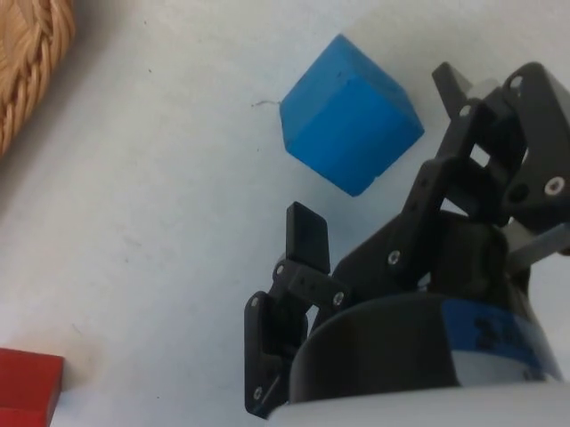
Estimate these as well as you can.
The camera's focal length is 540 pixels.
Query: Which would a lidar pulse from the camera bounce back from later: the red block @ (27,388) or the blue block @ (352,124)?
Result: The red block.
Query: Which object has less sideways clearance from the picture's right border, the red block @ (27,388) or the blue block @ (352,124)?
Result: The blue block.
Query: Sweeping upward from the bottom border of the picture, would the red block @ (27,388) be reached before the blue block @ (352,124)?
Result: Yes.
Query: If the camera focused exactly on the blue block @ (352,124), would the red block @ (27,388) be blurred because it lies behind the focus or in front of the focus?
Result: Behind the focus.
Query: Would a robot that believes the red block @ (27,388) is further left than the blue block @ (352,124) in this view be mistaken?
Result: No.
